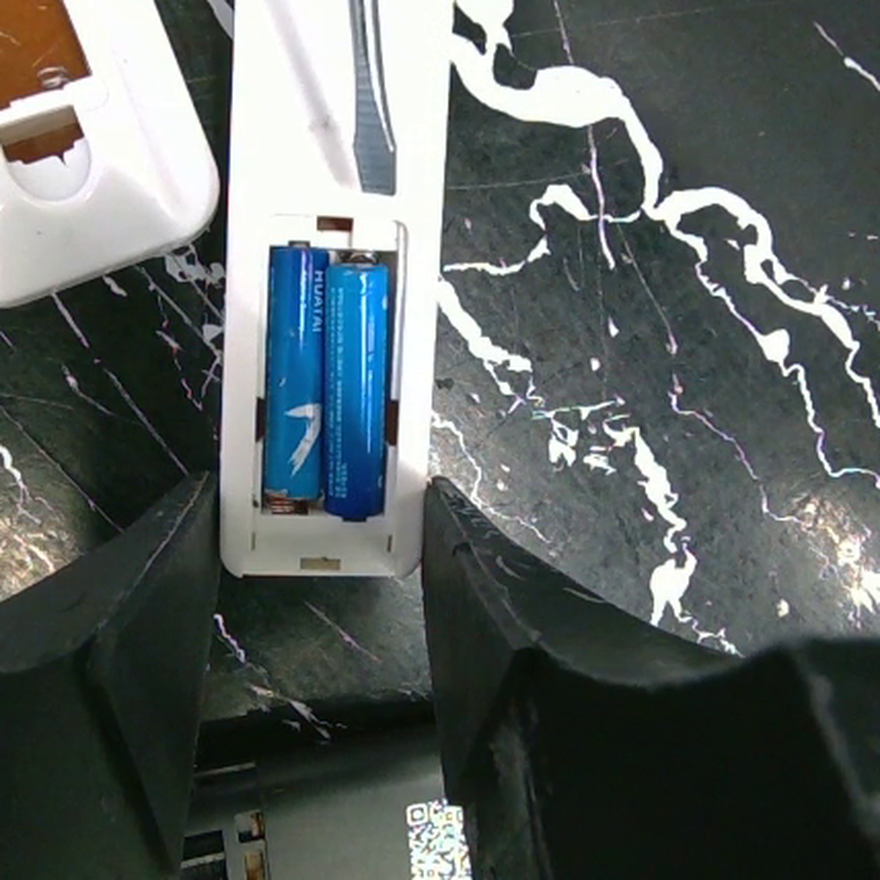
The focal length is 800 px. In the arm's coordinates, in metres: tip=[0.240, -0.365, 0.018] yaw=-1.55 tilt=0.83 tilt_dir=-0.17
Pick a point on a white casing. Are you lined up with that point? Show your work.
White casing: pixel (290, 151)
Going straight down, the gripper lands at: (317, 498)
Offset right in the picture ≈ -0.008 m
Offset up in the picture ≈ 0.059 m
Picture right, in the arm's axes = (cos(yaw), sin(yaw)) = (cos(-1.55), sin(-1.55)) = (0.021, -1.000)
Picture up, in the arm's axes = (-sin(yaw), cos(yaw)) = (1.000, 0.021)
Move = offset right * picture right + offset up * picture up = -0.008 * (0.021, -1.000) + 0.059 * (1.000, 0.021) = (0.059, 0.009) m
Goal = tip + move = (0.240, -0.365) + (0.059, 0.009) = (0.299, -0.356) m
Distance to move = sqrt(0.059^2 + 0.009^2) = 0.060 m
Lined up (within 0.02 m)? 0.060 >= 0.02, so no
